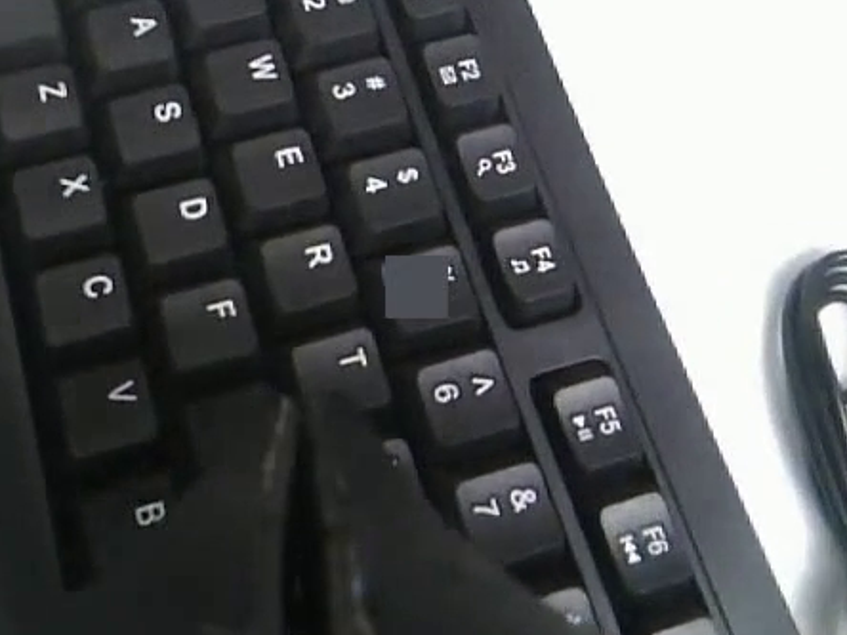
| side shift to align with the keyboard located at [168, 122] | Left by 2.2 cm. |
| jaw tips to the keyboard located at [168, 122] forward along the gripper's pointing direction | 6.2 cm. |
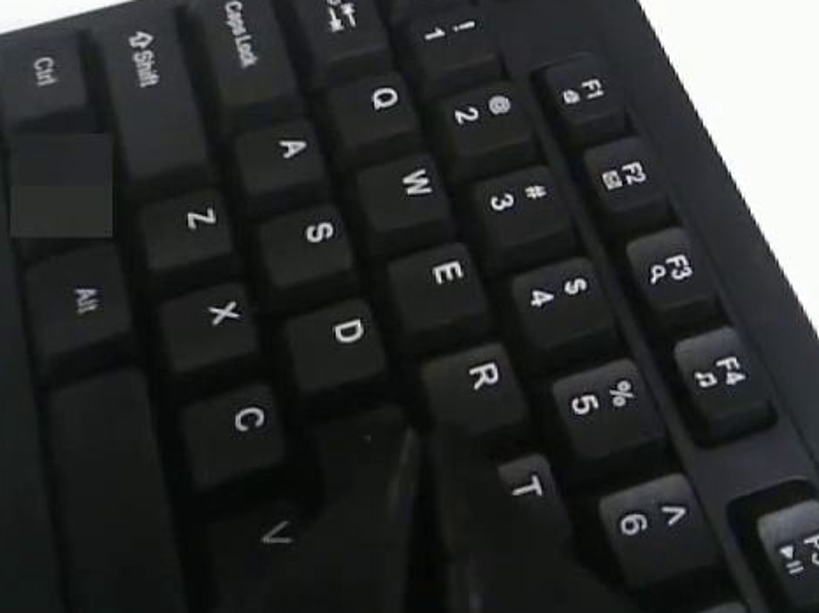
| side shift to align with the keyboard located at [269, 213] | Left by 2.6 cm. |
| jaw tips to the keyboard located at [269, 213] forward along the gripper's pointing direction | 4.6 cm. |
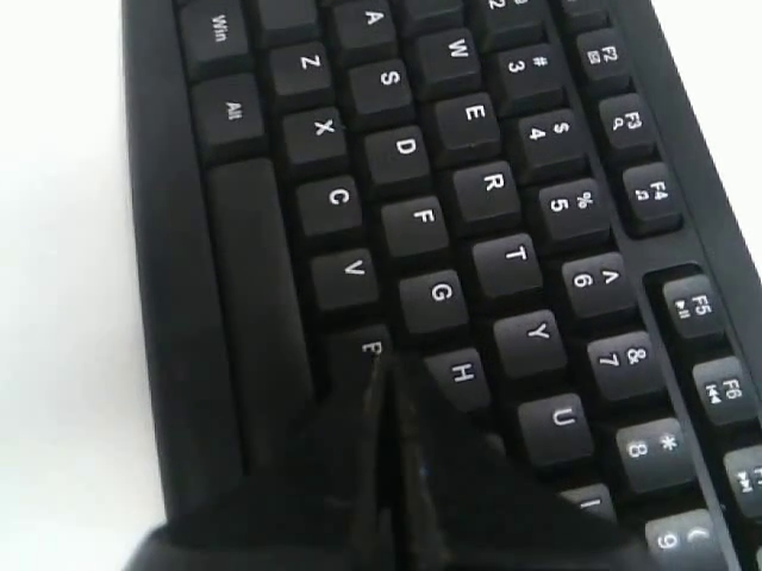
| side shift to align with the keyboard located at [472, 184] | Right by 2.1 cm. |
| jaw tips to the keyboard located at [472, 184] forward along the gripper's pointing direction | 3.6 cm. |
